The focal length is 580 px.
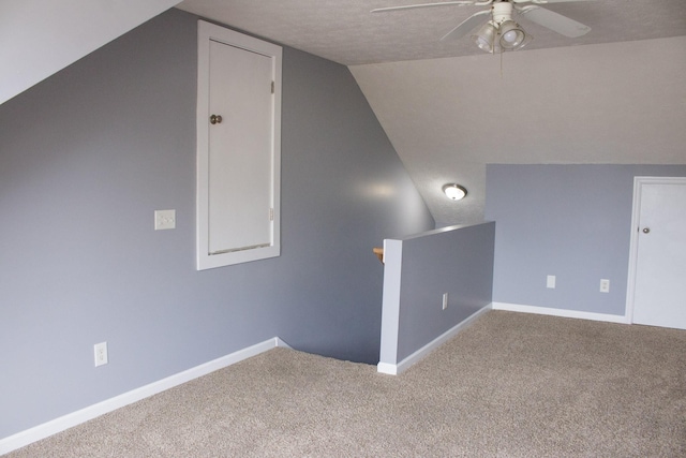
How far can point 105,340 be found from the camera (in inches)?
114

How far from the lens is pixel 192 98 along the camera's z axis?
3307 mm

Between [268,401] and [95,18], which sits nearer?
[95,18]

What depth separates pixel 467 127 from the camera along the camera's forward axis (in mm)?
4945

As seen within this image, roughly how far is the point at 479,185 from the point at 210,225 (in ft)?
10.2

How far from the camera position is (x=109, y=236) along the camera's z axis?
2.90 metres

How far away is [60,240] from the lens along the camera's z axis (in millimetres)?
2682

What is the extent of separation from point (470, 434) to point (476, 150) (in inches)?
120

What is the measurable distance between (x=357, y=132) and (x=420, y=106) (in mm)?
570

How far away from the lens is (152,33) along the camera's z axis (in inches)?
120

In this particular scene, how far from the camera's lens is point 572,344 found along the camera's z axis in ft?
14.0

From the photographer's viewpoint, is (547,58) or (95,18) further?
(547,58)

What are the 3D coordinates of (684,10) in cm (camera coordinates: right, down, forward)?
(175, -112, 298)

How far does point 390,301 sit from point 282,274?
3.04ft

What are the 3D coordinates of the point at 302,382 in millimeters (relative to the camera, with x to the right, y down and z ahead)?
(-232, 884, 3361)

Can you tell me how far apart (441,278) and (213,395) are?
1.79 meters

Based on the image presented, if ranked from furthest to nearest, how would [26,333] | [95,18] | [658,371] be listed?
[658,371]
[26,333]
[95,18]

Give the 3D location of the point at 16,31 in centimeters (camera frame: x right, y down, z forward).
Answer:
(-94, -57, 167)

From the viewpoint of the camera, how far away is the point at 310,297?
4.46 meters

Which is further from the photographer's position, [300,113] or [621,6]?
[300,113]

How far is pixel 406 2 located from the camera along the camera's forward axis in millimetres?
2990

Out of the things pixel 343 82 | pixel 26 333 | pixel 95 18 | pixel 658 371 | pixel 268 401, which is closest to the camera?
pixel 95 18

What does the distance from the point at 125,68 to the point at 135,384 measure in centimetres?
164
